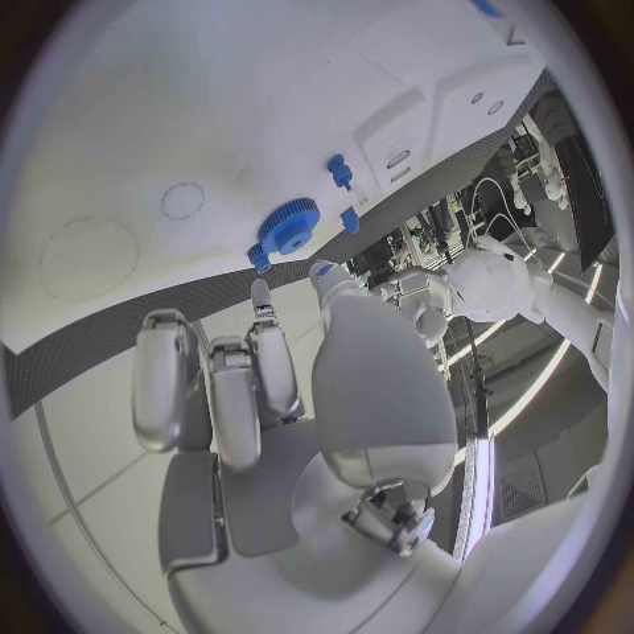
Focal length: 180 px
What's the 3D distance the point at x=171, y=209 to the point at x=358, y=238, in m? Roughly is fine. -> 0.42 m
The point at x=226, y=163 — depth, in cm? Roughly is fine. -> 7 cm
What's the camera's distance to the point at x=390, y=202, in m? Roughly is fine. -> 0.28 m
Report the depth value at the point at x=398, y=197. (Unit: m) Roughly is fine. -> 0.27 m
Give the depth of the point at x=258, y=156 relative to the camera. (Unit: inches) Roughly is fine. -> 3 in
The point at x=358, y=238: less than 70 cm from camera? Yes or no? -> yes
